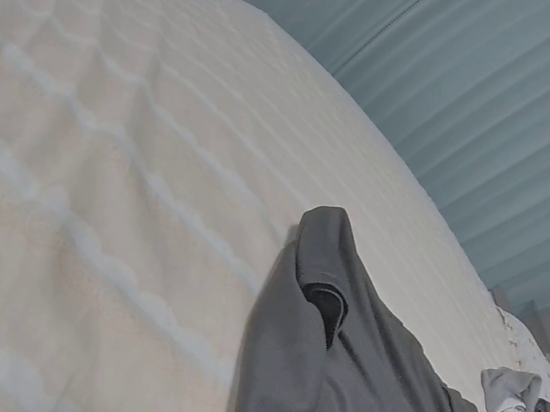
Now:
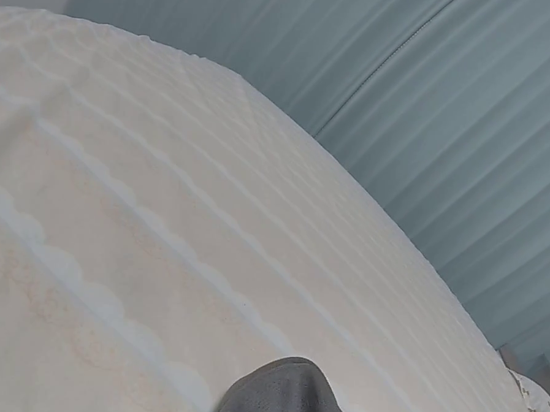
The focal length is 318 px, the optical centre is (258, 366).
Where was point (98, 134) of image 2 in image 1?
[199, 79]
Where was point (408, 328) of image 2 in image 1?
[404, 241]
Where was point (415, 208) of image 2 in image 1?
[422, 149]
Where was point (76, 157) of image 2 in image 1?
[195, 95]
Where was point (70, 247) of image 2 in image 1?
[213, 150]
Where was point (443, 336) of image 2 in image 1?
[433, 256]
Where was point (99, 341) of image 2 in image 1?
[240, 199]
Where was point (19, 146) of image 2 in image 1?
[162, 84]
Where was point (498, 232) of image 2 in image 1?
[498, 180]
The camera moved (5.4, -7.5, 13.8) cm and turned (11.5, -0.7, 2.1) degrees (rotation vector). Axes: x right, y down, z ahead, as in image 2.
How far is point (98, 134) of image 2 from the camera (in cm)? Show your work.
In image 1: (199, 79)
Lens distortion: too large to triangulate
Depth by eye ≈ 20.3 cm
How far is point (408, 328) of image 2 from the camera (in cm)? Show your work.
In image 1: (404, 241)
Lens distortion: too large to triangulate
Depth by eye ≈ 41.6 cm
